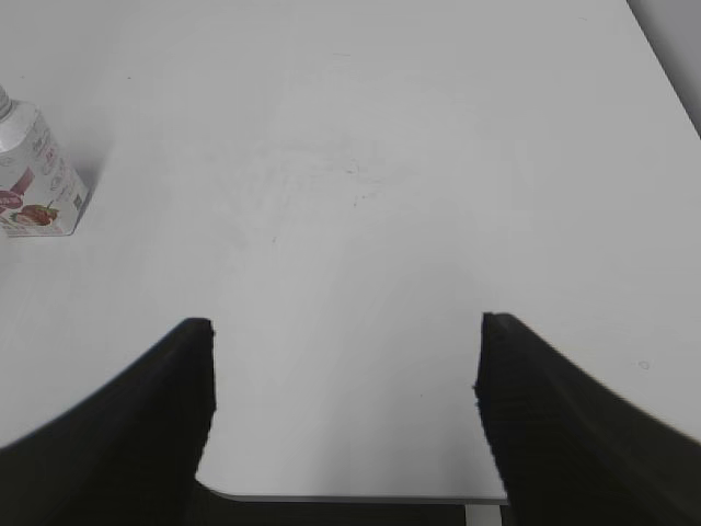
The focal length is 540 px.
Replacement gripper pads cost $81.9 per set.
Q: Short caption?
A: Carton on a white table
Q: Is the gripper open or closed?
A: It's open
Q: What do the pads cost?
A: The replacement gripper pads cost $81.9 per set.
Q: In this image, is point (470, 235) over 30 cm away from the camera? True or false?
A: true
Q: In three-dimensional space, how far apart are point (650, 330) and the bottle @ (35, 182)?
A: 45.6 cm
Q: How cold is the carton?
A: I can't tell the carton's temperature from a photo.
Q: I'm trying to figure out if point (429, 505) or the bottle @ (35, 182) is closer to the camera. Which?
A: point (429, 505)
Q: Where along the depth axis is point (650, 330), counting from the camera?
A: 37.7 cm
